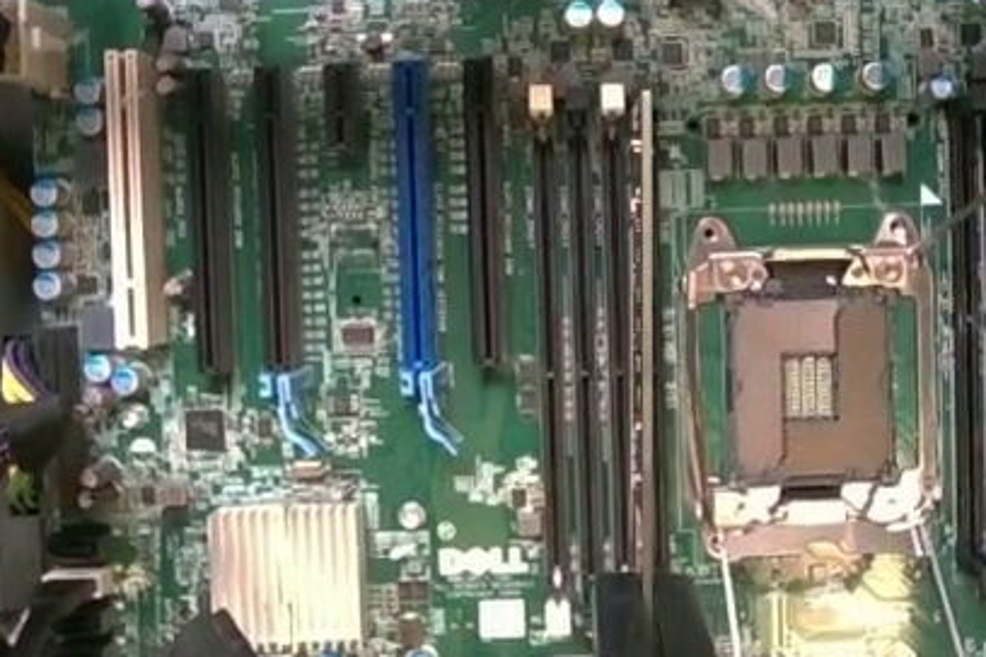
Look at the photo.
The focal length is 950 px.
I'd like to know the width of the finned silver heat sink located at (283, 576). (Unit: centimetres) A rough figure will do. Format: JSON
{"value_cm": 4}
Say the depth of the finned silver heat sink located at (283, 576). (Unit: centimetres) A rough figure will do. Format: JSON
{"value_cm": 28}
